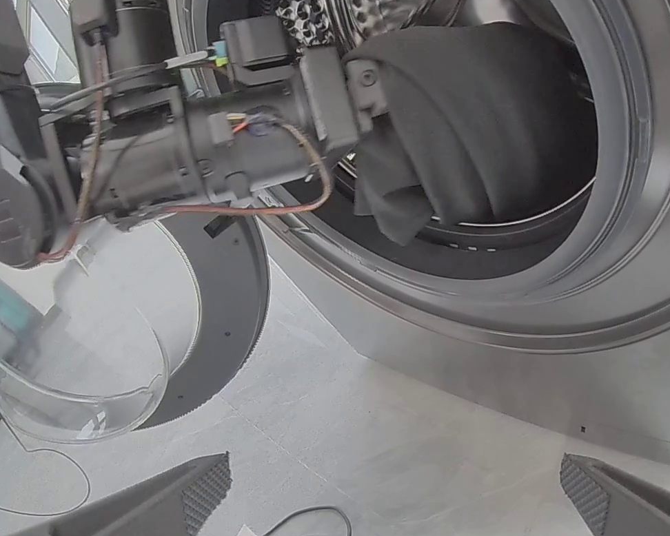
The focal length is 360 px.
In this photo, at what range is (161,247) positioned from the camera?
0.359 metres

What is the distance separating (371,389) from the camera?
2.106ft

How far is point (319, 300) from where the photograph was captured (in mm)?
555

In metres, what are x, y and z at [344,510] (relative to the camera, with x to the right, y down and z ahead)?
(0.006, 0.391, 0.508)

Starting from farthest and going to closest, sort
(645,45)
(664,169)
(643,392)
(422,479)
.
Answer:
1. (422,479)
2. (643,392)
3. (664,169)
4. (645,45)

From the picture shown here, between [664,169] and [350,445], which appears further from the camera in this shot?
[350,445]

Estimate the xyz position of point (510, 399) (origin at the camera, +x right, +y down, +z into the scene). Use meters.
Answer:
(0.228, 0.176, 0.419)

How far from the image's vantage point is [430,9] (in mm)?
372

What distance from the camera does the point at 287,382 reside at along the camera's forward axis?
76.7 cm

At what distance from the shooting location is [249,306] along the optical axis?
43.2cm

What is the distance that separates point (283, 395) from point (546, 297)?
0.633 meters

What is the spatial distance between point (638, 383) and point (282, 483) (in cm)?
59.8

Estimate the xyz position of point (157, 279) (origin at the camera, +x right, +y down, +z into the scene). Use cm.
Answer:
(-18.2, 1.1, 35.3)

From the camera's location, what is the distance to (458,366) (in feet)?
1.423

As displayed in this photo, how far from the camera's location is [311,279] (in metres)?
0.498

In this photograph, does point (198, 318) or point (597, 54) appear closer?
point (597, 54)

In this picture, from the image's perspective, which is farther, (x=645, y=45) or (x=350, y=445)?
(x=350, y=445)

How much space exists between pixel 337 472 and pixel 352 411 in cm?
11.3

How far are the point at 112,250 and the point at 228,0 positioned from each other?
22.8 cm

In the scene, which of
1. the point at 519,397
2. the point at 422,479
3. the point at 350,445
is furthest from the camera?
the point at 350,445

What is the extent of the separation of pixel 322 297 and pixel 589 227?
40.8 centimetres

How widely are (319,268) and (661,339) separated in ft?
1.167

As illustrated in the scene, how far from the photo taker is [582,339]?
0.234 metres
